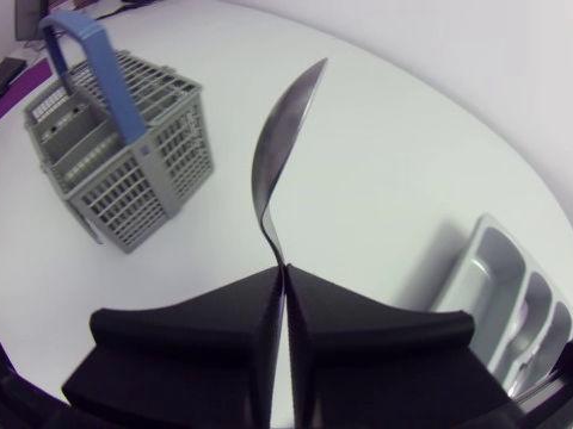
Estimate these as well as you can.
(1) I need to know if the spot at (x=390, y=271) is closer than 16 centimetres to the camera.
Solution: no
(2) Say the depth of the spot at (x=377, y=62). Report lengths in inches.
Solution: 18.8 inches
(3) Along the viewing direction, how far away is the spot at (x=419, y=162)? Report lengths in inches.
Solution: 13.5 inches
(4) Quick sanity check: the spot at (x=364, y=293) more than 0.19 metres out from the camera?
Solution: yes
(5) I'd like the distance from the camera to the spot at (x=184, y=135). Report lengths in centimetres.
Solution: 22.4 centimetres
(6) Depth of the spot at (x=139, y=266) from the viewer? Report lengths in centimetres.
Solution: 24.6 centimetres
